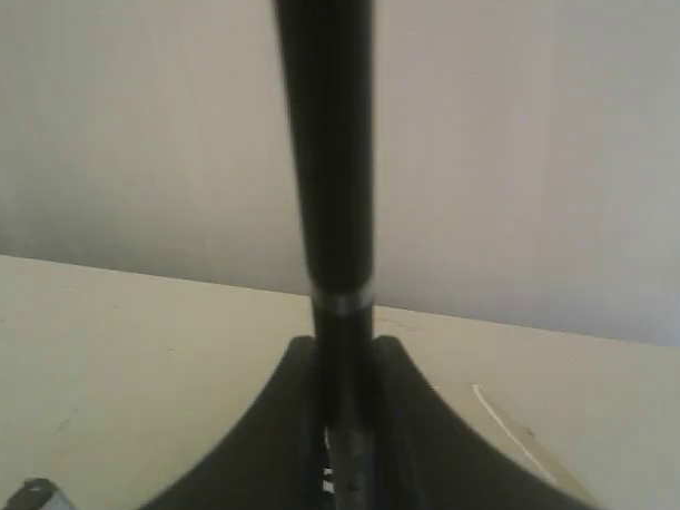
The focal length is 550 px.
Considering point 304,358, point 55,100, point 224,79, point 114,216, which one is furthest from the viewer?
point 114,216

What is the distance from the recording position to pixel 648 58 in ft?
1.745

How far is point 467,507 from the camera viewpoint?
0.203 feet

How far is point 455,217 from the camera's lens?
0.698m

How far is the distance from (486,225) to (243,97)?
348 millimetres

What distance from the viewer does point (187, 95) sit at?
0.709 meters

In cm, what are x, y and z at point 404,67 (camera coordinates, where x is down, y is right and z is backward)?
(-20.8, 7.2, -60.3)

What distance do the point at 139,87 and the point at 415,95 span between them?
1.211 ft

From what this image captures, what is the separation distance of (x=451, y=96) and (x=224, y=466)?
58.8 centimetres

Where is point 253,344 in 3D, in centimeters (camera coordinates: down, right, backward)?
(11.1, -10.7, -68.2)

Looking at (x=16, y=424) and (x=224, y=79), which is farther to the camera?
(x=224, y=79)

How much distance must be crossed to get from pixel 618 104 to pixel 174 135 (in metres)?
0.549

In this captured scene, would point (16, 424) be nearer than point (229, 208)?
Yes

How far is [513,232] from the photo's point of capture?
68.5 cm

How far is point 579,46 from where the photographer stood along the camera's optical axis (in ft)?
1.776

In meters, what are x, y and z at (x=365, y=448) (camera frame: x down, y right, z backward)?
(0.039, 0.005, -0.113)

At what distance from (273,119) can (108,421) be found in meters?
0.397

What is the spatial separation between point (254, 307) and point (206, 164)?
0.214 meters

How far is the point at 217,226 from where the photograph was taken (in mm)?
835

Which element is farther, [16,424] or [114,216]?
[114,216]

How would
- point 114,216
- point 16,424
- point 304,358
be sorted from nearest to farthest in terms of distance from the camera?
point 304,358
point 16,424
point 114,216

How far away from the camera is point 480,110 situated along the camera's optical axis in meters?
0.608

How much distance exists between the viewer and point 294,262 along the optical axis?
32.60 inches
